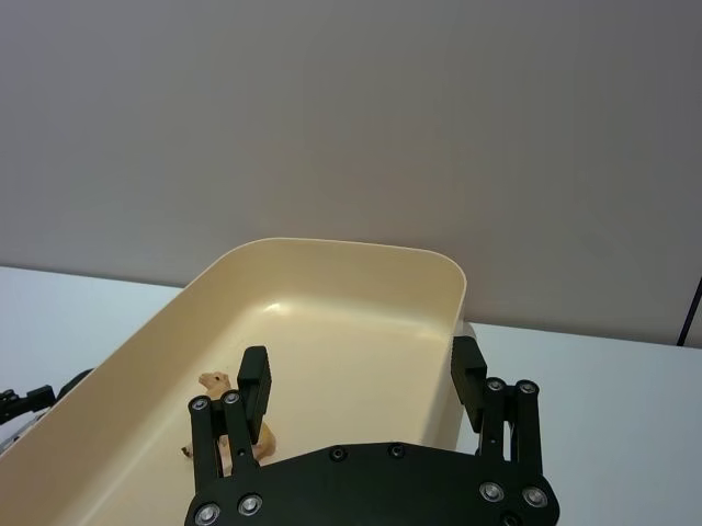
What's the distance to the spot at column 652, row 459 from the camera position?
I'd say 28.9 cm.

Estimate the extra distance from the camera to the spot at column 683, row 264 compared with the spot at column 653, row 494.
Estimated 4.6 cm.

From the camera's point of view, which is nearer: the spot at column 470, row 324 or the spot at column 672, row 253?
The spot at column 672, row 253, I think.

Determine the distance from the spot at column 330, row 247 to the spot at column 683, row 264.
My estimate is 28.6 cm.

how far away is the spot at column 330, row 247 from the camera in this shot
About 41.9 cm.

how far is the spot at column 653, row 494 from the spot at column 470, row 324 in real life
It's about 18.5 cm.

